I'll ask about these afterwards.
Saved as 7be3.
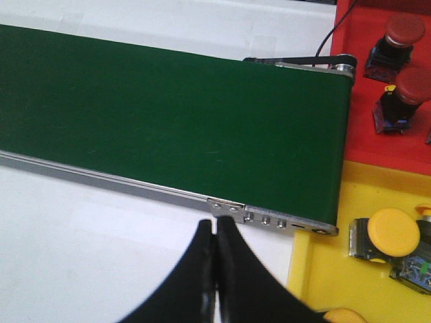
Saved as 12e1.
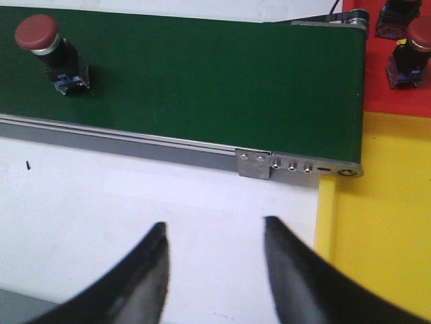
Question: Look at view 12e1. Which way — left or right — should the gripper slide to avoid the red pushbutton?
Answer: Right

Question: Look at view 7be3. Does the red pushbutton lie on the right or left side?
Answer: Right

